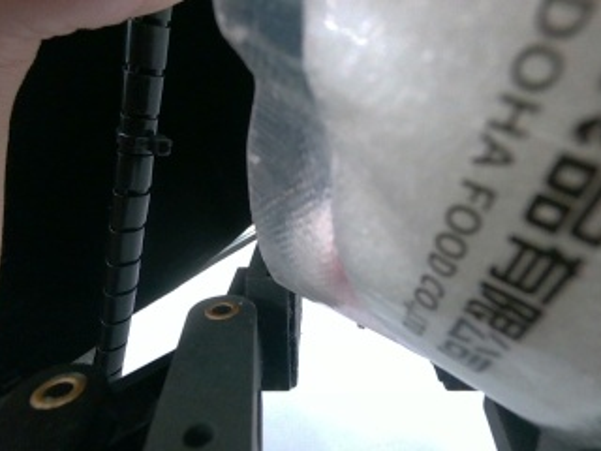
<question>Checking: how far is the spot at pixel [323, 367] from my camera right now?</question>
<answer>Approx. 27.2 centimetres.</answer>
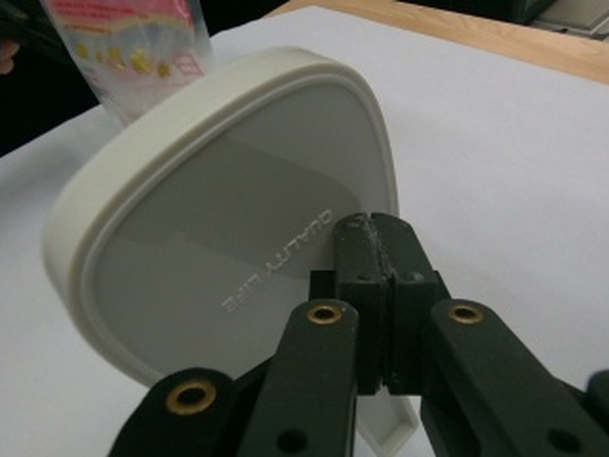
<question>Checking: how far is the lid seen at [219, 237] from my camera right now?</question>
<answer>Approx. 8.6 centimetres.</answer>
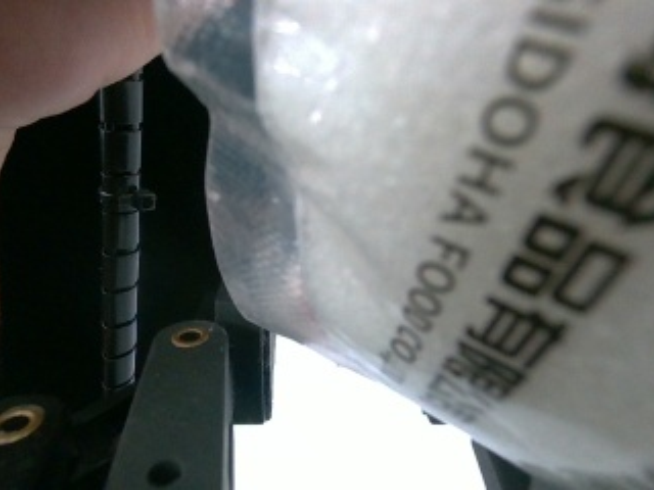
<question>Checking: how far is the spot at pixel [182, 366] from my camera right now?</question>
<answer>Approx. 7.3 centimetres.</answer>
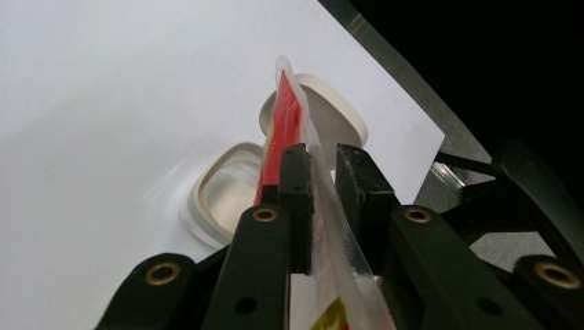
<question>Checking: how far is the container seen at [232, 191] from my camera right now?</question>
<answer>Approx. 32.4 centimetres.</answer>
